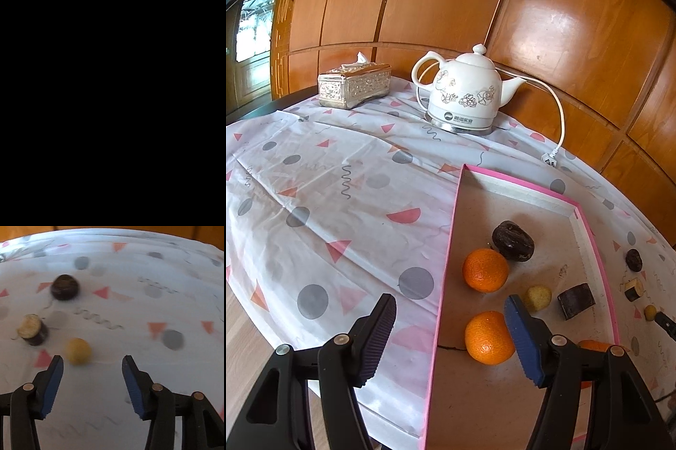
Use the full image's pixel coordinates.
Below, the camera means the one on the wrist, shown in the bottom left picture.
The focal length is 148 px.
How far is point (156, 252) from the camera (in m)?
0.237
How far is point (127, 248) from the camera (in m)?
0.241
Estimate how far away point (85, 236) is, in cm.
31.8
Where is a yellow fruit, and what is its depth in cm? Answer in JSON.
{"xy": [78, 351], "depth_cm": 14.1}
